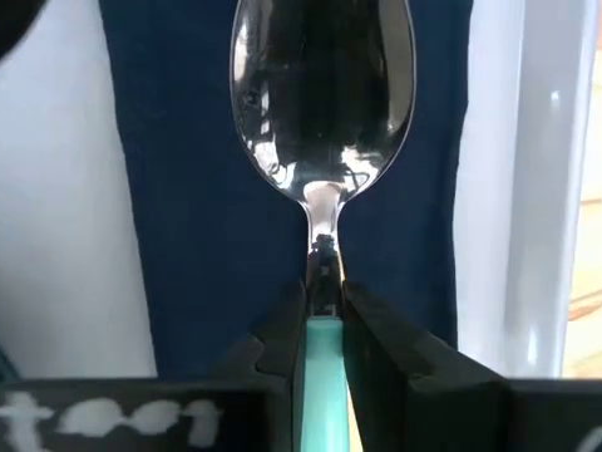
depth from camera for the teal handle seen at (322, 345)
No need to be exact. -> 0.09 meters
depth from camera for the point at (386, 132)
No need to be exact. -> 0.10 meters
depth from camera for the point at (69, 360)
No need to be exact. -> 0.13 meters
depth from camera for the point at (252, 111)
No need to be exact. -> 0.09 meters
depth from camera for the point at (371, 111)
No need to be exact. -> 0.09 meters
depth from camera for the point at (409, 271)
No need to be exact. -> 0.16 meters
